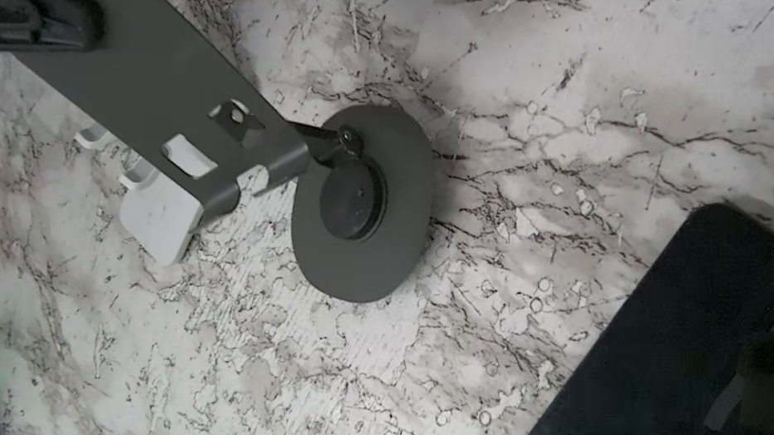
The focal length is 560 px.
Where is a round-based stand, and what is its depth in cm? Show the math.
Pixel: (367, 198)
Opposite edges: (350, 301), (374, 107)
Size in the image = sqrt((374 - 350)^2 + (301 - 107)^2) = 195 px
Physical size: about 8.1 cm
Distance = focal length * physical size / size in the image = 560 * 8.1 / 195 = 23.3 cm
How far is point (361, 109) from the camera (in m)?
0.253
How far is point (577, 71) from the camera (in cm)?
22.4
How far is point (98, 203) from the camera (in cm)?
36.9
